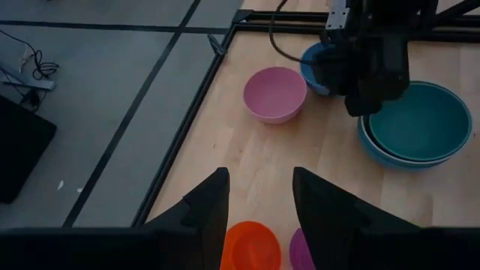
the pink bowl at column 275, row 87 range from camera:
24.4 inches
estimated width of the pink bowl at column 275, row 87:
5.8 inches
